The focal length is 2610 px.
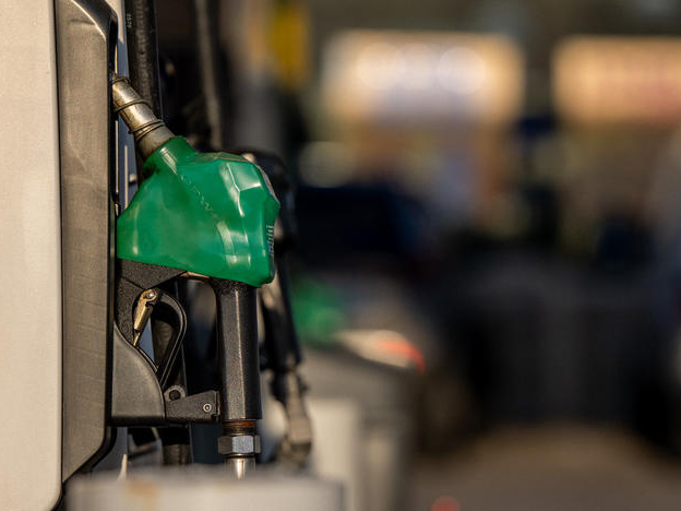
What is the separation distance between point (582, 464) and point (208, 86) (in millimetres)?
11898

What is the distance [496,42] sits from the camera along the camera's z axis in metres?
39.9

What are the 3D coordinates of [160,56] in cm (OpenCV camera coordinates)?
(-30, -34, 440)

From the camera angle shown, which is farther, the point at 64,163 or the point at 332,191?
the point at 332,191

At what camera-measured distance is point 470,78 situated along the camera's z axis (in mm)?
38549

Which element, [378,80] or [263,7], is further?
[378,80]

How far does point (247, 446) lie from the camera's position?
11.0 ft

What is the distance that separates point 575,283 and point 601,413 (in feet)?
21.5

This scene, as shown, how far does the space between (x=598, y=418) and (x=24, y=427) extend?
17.1 meters

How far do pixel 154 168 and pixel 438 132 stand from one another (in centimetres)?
3556

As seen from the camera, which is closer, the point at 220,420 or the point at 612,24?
the point at 220,420

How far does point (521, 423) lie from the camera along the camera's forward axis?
2005 cm

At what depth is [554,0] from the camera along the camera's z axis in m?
40.6

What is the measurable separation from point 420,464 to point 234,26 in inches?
231

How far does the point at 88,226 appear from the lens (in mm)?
3356

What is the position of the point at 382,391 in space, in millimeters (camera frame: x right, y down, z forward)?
(141, 456, 8759)

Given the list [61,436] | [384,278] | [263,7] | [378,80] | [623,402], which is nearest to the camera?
[61,436]

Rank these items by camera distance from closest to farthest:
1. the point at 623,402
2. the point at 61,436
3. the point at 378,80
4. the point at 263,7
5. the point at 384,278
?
the point at 61,436 → the point at 384,278 → the point at 623,402 → the point at 263,7 → the point at 378,80

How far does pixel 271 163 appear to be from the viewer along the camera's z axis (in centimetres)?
470

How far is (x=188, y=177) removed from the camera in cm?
327

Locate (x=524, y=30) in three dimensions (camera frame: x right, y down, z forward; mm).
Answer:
(2852, -3496, 40482)

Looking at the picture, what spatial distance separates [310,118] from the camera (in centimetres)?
3863

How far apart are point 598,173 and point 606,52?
2.02 m
